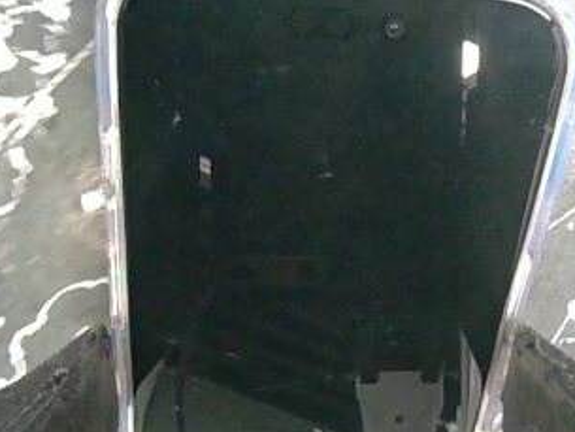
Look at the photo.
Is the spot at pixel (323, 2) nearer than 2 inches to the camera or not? nope
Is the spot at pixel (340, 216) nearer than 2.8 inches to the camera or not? nope
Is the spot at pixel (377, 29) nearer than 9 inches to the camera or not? yep
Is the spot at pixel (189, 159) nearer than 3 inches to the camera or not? nope
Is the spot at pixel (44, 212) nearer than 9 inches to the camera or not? yep
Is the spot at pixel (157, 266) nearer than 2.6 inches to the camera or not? nope
